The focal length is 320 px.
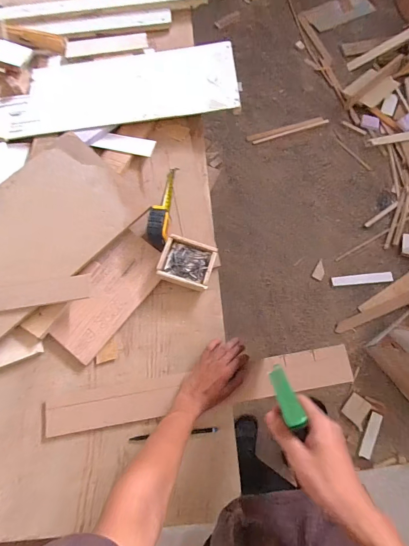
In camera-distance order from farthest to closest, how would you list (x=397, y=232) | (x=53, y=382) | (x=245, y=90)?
(x=245, y=90) > (x=397, y=232) > (x=53, y=382)

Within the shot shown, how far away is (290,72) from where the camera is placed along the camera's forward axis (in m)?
1.854

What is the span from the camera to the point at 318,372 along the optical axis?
63.6cm

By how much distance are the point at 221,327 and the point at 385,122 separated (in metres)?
1.608

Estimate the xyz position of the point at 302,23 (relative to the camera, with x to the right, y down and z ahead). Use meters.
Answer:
(0.581, -1.471, 1.877)

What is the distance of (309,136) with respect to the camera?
1.676 metres

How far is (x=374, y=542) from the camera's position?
29.5cm

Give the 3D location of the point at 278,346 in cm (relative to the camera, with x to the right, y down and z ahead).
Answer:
(32.2, 32.2, 138.9)

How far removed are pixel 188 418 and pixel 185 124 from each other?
692 mm

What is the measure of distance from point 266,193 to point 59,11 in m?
1.068

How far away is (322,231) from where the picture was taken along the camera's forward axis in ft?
4.975

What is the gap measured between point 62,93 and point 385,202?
1.452m

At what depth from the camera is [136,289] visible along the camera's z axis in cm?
68.9

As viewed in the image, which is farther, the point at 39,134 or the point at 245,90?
the point at 245,90

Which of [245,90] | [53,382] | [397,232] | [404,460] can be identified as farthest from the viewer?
[245,90]

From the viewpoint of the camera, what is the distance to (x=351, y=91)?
1.753m

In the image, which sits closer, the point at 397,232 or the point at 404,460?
the point at 404,460

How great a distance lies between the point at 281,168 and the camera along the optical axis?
65.49 inches

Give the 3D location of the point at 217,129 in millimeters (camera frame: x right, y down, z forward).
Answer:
(68, -771, 1709)

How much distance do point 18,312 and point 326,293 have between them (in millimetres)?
1200

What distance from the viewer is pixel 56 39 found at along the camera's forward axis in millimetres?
906

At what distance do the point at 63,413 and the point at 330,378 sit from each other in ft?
1.740
